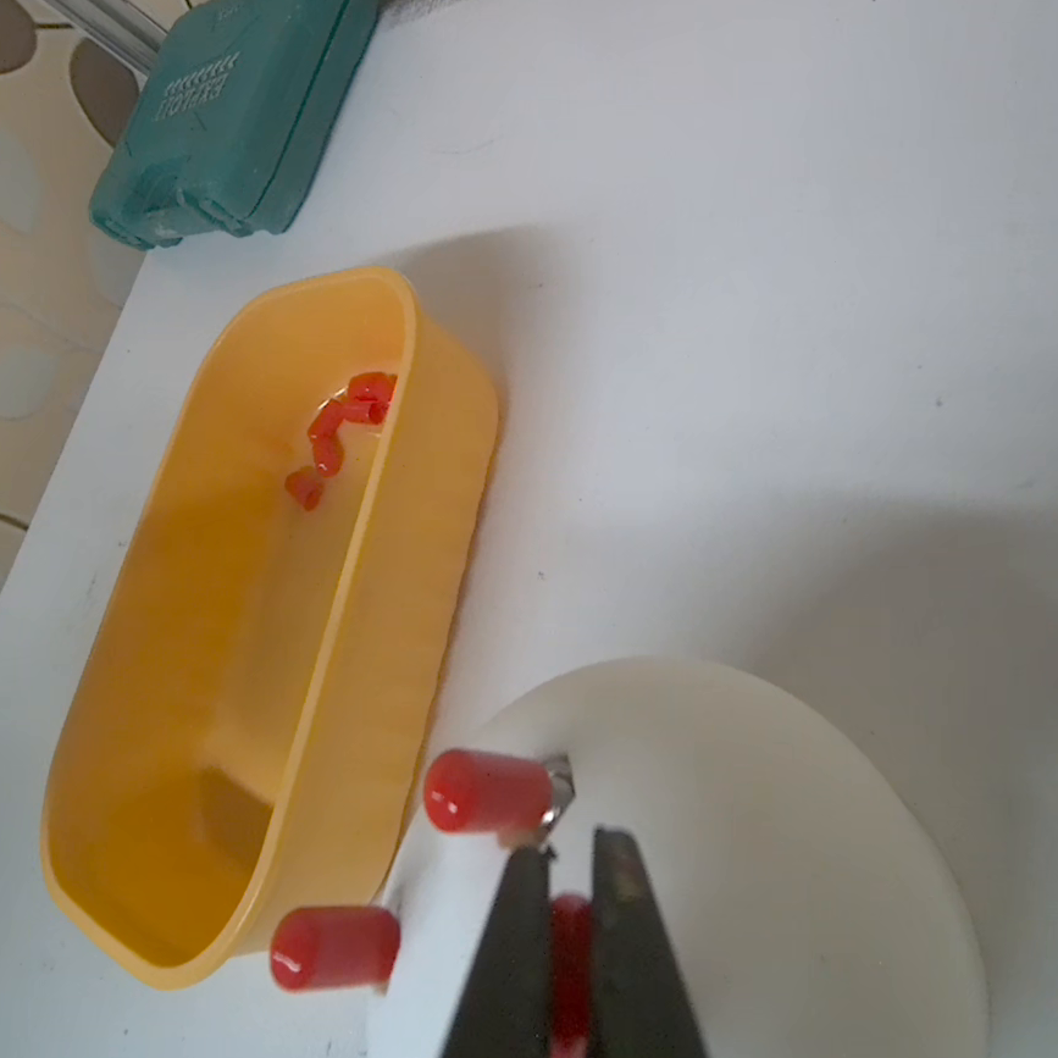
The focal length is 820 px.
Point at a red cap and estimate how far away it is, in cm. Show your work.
Pixel: (338, 942)
Edge pixels: (268, 952), (400, 942)
Size in the image = sqrt((400 - 268)^2 + (952 - 942)^2) = 132 px
True size: about 2.2 cm
Depth = focal length * true size / size in the image = 820 * 2.2 / 132 = 13.7 cm
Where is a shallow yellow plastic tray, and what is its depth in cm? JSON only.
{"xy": [241, 743], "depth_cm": 38.3}
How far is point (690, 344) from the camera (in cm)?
30.6
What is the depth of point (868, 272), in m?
0.272
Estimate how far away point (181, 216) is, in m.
0.577
